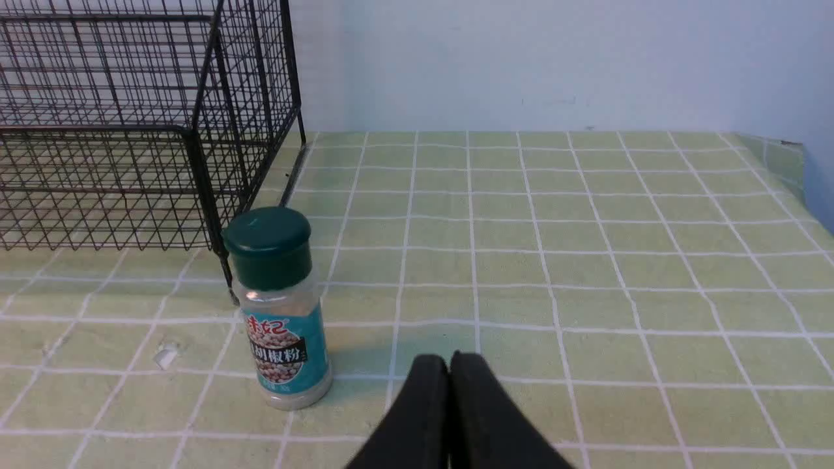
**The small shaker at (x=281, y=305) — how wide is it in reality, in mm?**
35 millimetres

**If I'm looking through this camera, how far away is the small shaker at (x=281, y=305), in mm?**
264 millimetres

